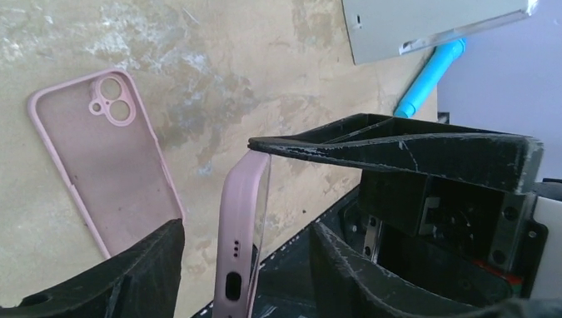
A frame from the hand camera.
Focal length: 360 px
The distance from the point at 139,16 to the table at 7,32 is 0.092 m.
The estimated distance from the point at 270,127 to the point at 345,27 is 0.186 m.
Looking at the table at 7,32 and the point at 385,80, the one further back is the point at 385,80.
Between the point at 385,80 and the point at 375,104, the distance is 0.046 m.
